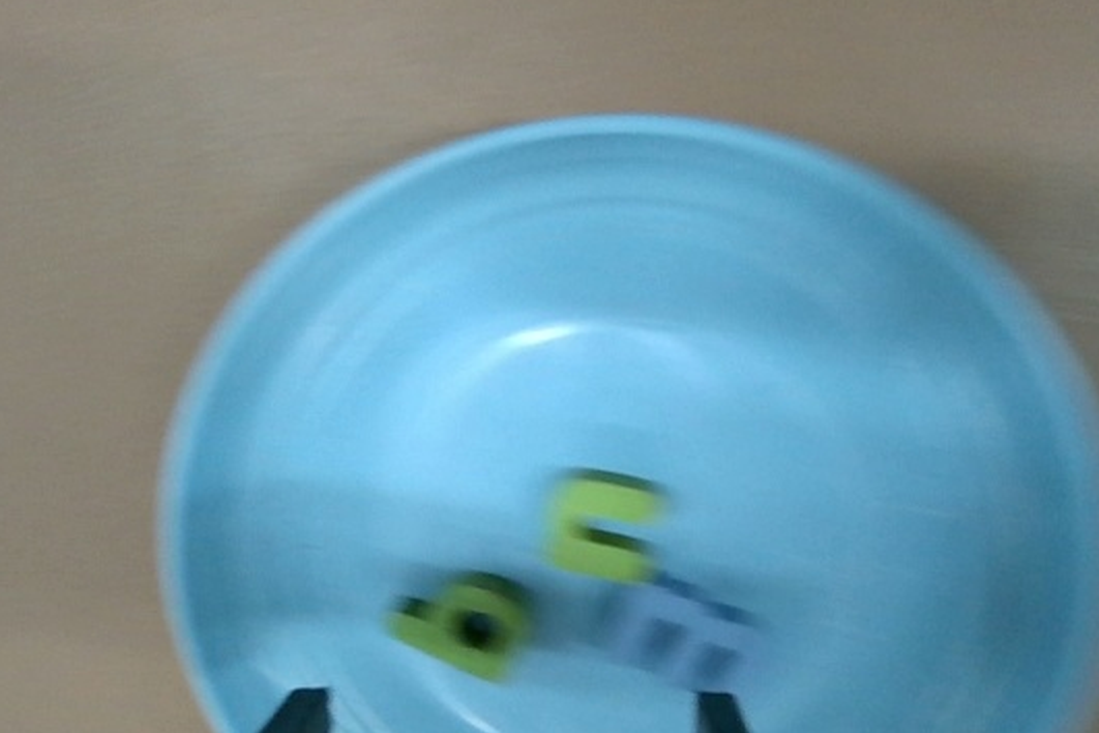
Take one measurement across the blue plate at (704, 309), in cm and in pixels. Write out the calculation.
Physical size ≈ 20.8 cm
Opposite edges: (182, 649), (1083, 376)
Apparent size = √((1083 − 182)² + (649 − 376)²) = 941 px
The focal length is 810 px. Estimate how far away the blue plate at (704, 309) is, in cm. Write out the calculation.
Distance = focal length × physical size ÷ apparent size = 810 × 20.8 ÷ 941 = 17.9 cm
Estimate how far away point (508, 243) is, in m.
0.165
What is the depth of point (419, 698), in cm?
20.5
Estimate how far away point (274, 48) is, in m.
0.167
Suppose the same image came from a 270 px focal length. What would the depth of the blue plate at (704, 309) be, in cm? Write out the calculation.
Distance = focal length × physical size ÷ apparent size = 270 × 20.8 ÷ 941 = 6.0 cm
